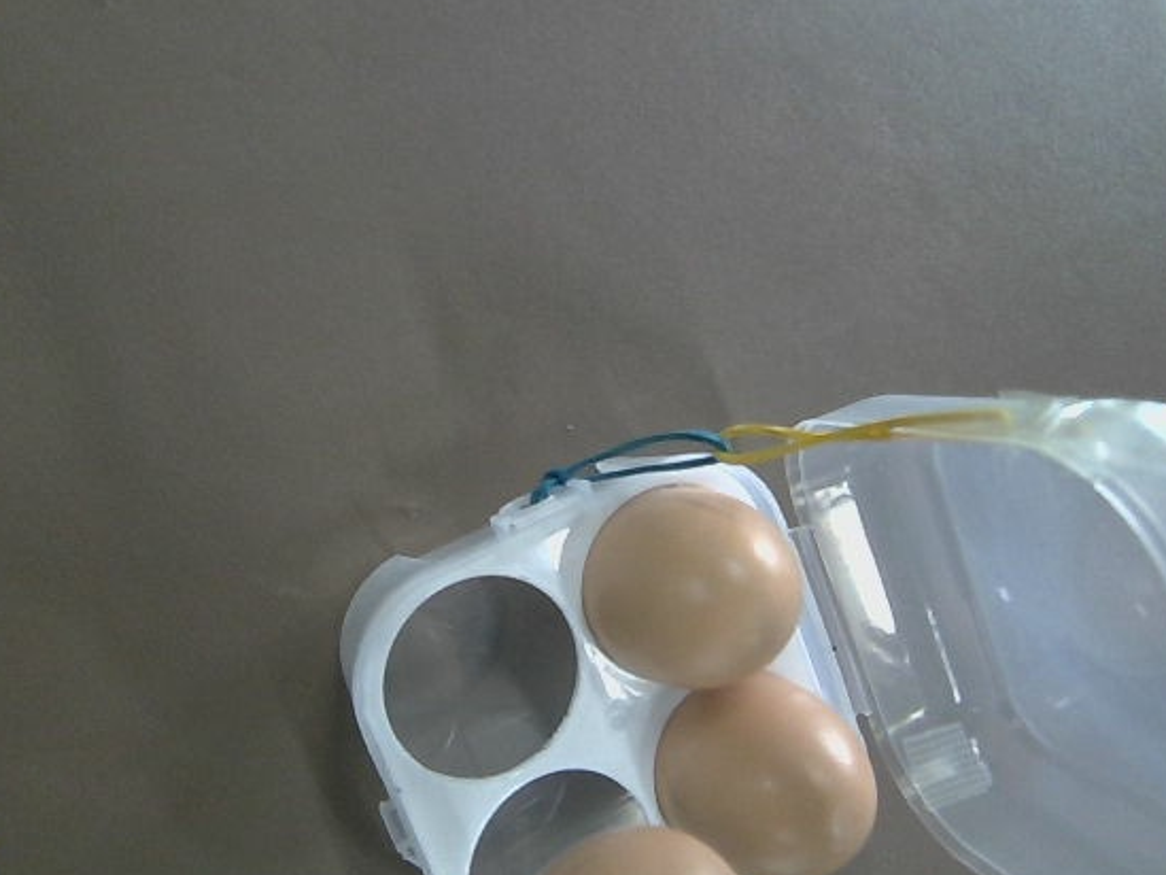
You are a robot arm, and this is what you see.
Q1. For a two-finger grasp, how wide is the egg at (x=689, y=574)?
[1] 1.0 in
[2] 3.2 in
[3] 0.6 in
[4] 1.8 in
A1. [4] 1.8 in

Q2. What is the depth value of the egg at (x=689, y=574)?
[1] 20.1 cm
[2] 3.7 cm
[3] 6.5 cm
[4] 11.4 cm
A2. [1] 20.1 cm

